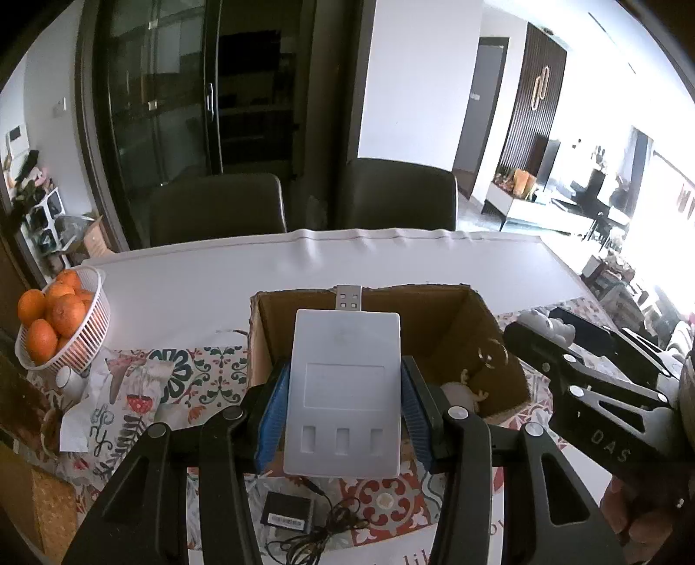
How far is it from pixel <207, 161> over to pixel <306, 77> in m?
0.70 metres

How far off is pixel <266, 283> from whoever took this picture in m?
0.47 metres

which is deeper pixel <510, 226> or pixel <302, 344>
pixel <510, 226>

Find out if pixel <129, 294> is farther than 0.65 metres from the camera
no

Measure pixel <302, 344> to pixel <266, 283>, straight line. Measure in m.
0.38 metres

What is the depth value of pixel <306, 77> in m?
1.07 metres

Pixel <513, 198> is how far from the camera in m?
2.04 metres

what is distance of pixel <207, 161> to the camera
Measure in m.
1.18 metres

